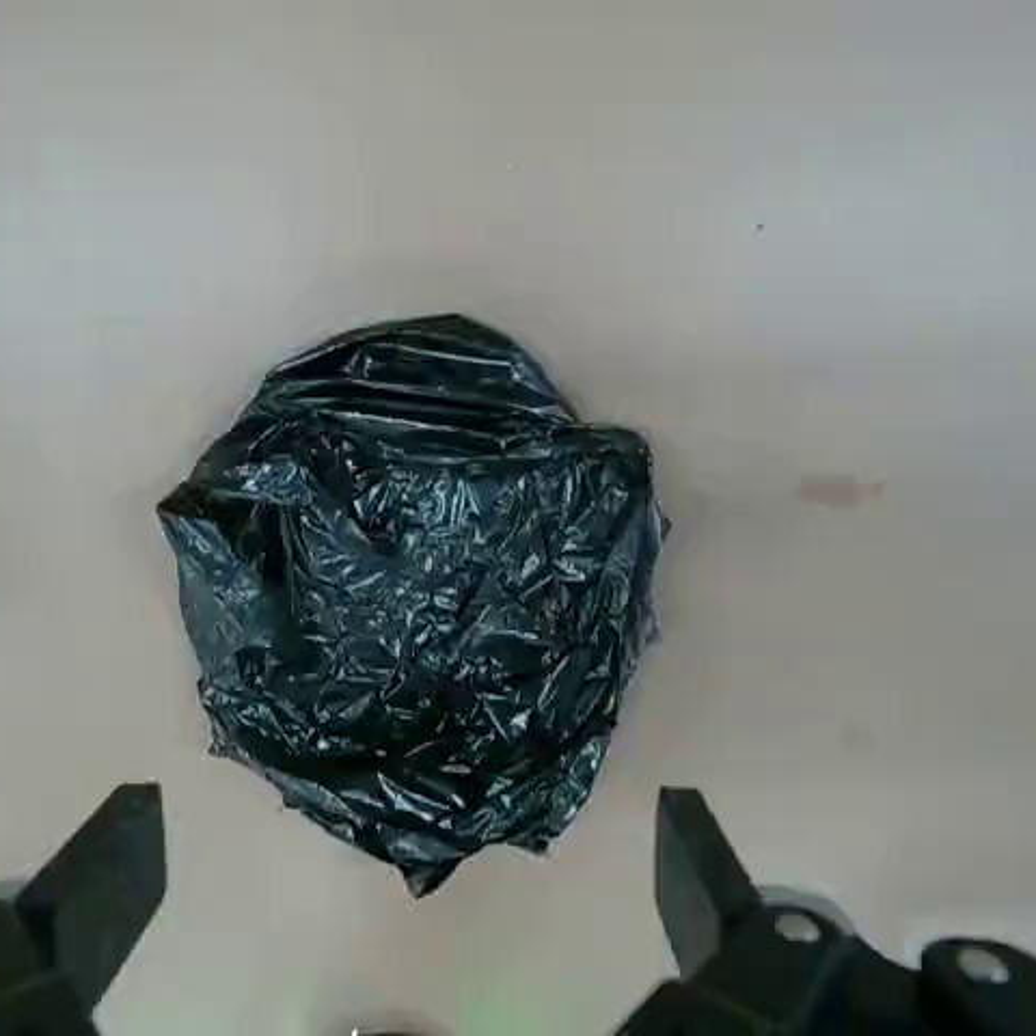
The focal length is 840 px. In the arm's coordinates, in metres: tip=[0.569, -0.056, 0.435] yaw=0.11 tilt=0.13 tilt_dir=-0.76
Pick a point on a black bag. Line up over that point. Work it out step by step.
Black bag: pixel (415, 549)
Going straight down, the gripper lands at: (403, 467)
Gap right in the picture: about 0.007 m
Gap up in the picture: about -0.060 m
Picture right, in the arm's axes = (cos(yaw), sin(yaw)) = (cos(0.11), sin(0.11)) = (0.994, 0.110)
Picture up, in the arm's axes = (-sin(yaw), cos(yaw)) = (-0.110, 0.994)
Move = gap right * picture right + gap up * picture up = 0.007 * (0.994, 0.110) + (-0.060) * (-0.110, 0.994) = (0.014, -0.059) m
Target = tip + move = (0.569, -0.056) + (0.014, -0.059) = (0.583, -0.115) m
Length of the move = sqrt(0.014^2 + (-0.059)^2) = 0.061 m
Lined up to begin with (within 0.02 m)? 0.061 >= 0.02, so no
